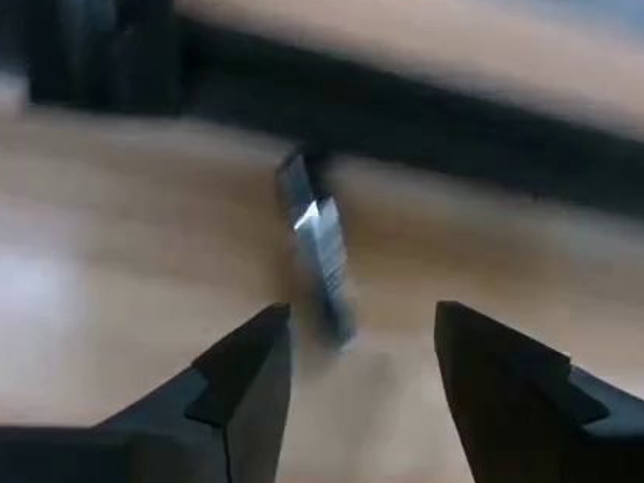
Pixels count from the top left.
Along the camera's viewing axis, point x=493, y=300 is 13 centimeters out.
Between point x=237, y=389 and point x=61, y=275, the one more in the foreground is point x=237, y=389.
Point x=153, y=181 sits 12 centimeters from the camera.
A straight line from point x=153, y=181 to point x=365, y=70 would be 6 centimeters long.
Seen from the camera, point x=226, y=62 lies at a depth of 11 centimeters.
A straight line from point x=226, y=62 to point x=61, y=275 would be 6 centimeters long.
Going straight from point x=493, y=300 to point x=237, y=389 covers 8 centimeters.
